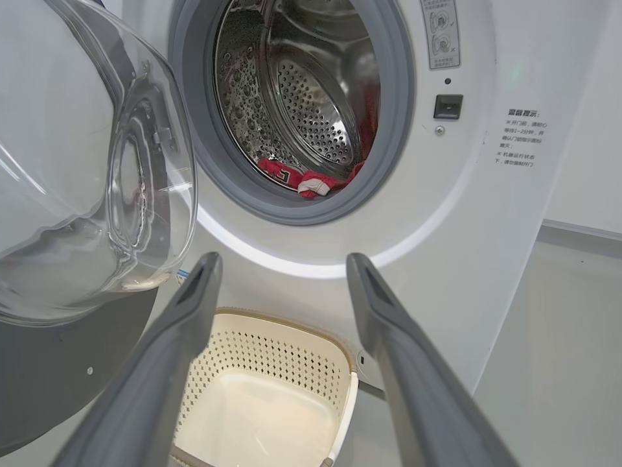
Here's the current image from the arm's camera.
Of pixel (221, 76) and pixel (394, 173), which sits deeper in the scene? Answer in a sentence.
Out of pixel (221, 76) and pixel (394, 173), the one further from the camera is pixel (221, 76).

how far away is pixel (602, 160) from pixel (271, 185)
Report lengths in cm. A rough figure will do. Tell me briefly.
Straight-line distance, pixel (271, 185) to pixel (602, 160): 71 cm.

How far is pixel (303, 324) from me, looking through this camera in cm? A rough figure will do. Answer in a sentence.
The photo places pixel (303, 324) at a depth of 48 cm.

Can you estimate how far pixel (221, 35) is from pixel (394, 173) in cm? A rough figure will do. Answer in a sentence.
The vector from pixel (394, 173) to pixel (221, 35) has a length of 31 cm.

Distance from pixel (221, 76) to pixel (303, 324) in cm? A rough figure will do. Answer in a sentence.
The estimated distance from pixel (221, 76) to pixel (303, 324) is 40 cm.

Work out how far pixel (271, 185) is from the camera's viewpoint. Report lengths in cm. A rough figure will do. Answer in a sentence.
Pixel (271, 185) lies at roughly 49 cm from the camera.

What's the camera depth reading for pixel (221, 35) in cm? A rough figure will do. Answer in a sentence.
The depth of pixel (221, 35) is 43 cm.

